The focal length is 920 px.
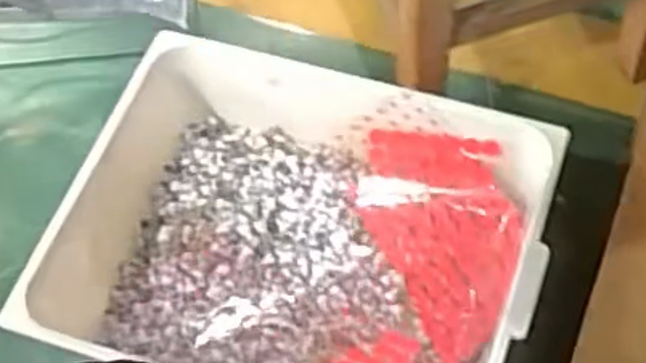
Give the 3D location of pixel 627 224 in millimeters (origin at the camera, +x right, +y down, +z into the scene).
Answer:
(218, 30, 649)

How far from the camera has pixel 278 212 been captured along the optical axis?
0.805m

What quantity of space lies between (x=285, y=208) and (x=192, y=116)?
127 millimetres

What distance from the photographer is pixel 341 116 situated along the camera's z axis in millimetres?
793

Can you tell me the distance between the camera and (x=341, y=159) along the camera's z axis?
2.686 feet

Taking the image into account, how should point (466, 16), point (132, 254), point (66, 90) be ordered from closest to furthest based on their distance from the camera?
1. point (466, 16)
2. point (132, 254)
3. point (66, 90)

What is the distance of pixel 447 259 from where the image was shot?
76.7 cm

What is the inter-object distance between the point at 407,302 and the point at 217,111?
0.248 m

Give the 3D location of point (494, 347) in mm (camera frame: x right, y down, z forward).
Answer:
(121, 118, 644)

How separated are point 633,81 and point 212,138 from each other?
0.399 meters

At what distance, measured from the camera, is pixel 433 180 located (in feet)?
2.524

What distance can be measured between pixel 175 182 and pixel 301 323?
6.74 inches

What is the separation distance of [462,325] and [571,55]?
0.310 meters

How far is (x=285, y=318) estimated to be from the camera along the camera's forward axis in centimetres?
76.4

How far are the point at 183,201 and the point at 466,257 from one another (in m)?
0.250

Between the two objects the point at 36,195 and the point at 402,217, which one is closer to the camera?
the point at 402,217

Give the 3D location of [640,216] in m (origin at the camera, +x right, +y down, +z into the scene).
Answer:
(0.228, 0.025, 0.649)

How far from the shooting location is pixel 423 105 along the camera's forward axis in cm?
74.8

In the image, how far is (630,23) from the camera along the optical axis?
885 mm

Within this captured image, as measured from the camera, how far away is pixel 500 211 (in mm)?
760

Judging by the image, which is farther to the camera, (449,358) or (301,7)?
(301,7)

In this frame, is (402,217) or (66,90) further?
(66,90)

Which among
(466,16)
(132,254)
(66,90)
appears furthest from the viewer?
(66,90)
